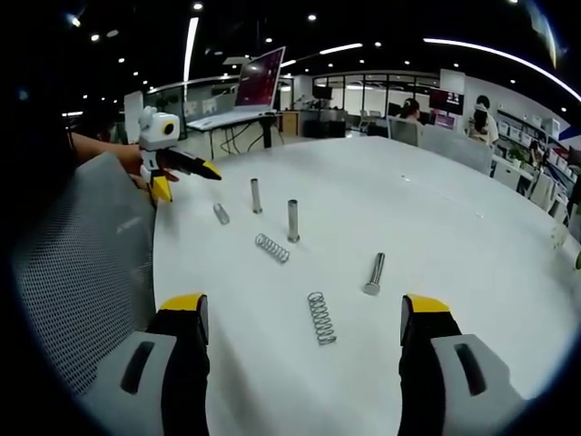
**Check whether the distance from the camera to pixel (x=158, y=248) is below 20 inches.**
yes

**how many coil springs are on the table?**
Two springs

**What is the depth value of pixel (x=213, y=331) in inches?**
5.6

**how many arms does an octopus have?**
An octopus has eight arms.

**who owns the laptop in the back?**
Can't tell from the photo

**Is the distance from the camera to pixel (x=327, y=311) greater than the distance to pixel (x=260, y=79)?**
no

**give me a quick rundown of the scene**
A white table holds some small metal parts, including springs and pins, with dark and yellow gripper fingers in the foreground. Another gripper is held over the left side of the table. Behind it is an open office with a laptop, people and bright ceiling lights.

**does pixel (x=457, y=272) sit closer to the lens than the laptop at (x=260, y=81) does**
yes

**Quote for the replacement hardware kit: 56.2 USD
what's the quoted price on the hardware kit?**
The hardware kit is quoted at 56.2 USD.

